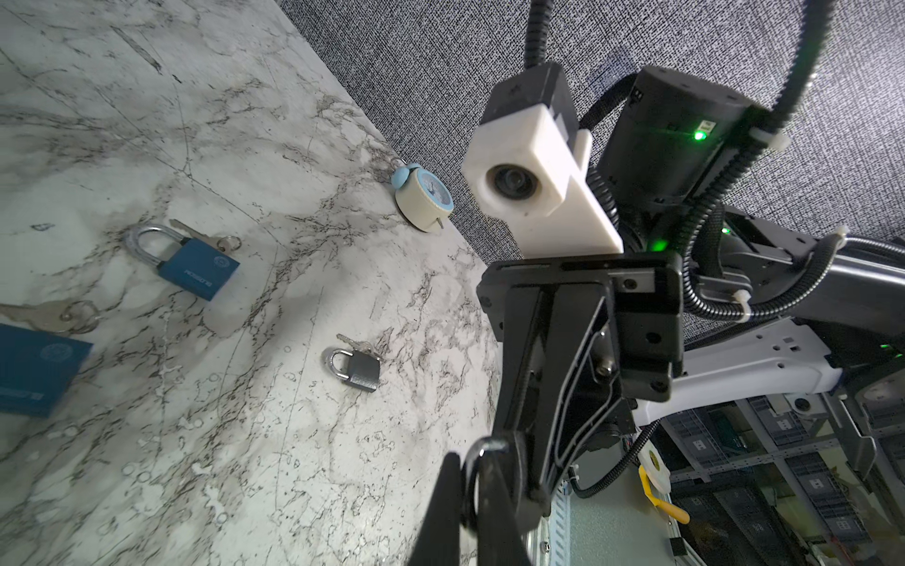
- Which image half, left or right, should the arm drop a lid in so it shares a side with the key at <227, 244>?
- left
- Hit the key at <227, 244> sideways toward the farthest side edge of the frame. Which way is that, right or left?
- right
